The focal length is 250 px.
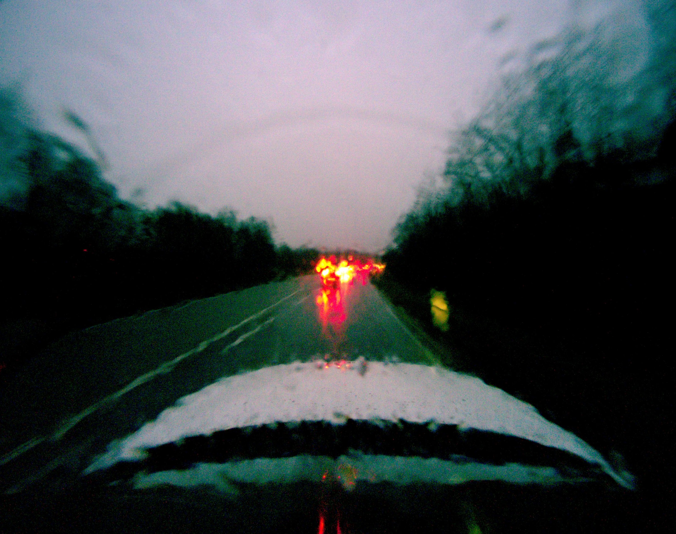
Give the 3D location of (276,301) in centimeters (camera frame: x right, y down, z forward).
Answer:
(-301, 158, 1146)

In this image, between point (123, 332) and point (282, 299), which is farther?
point (282, 299)

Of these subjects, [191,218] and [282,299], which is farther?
[191,218]

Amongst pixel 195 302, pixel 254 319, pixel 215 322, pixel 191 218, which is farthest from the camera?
pixel 191 218

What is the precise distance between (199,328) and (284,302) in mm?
4800

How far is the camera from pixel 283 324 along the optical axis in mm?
6987

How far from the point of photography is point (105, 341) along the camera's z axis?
17.5 ft

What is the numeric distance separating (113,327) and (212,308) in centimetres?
322

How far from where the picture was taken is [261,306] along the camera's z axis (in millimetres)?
9875

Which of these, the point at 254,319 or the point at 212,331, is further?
the point at 254,319

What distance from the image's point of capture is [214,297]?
12.8m

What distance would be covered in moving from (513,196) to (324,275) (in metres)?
13.9

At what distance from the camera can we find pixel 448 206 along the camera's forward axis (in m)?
22.0

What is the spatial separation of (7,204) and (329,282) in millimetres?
18407

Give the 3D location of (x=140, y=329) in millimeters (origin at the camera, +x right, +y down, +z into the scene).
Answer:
(-5053, 1580, 6320)

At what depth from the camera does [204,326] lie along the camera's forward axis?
672 cm

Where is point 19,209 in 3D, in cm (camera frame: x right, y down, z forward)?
(-1643, -279, 1285)

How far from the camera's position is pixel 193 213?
22555mm

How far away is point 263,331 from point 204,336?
1.28 meters

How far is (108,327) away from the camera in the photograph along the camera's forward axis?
21.4ft

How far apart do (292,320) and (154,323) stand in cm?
381

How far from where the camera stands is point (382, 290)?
54.7 ft

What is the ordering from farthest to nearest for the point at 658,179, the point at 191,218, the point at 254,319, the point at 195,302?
1. the point at 191,218
2. the point at 658,179
3. the point at 195,302
4. the point at 254,319
